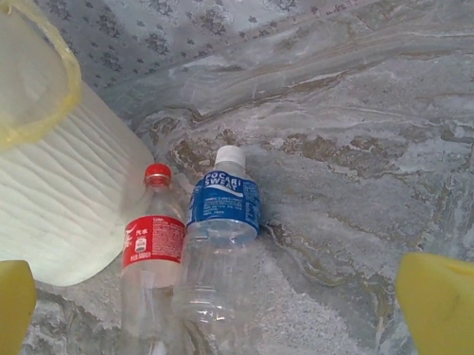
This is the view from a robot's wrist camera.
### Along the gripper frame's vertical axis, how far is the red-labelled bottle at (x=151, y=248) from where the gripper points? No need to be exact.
The gripper's vertical error to the red-labelled bottle at (x=151, y=248), expressed in its own frame, is 16 centimetres down.

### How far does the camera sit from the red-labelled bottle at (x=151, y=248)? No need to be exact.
Roughly 33 centimetres.

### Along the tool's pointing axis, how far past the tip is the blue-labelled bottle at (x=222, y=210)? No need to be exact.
Roughly 19 centimetres.

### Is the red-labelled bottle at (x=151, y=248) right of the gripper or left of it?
Left.

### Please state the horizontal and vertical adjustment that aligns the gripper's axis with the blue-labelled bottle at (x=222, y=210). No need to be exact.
It's 1 centimetre to the right and 12 centimetres down.

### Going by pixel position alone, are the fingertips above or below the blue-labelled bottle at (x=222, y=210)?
The fingertips appear below the blue-labelled bottle at (x=222, y=210) in the photo.

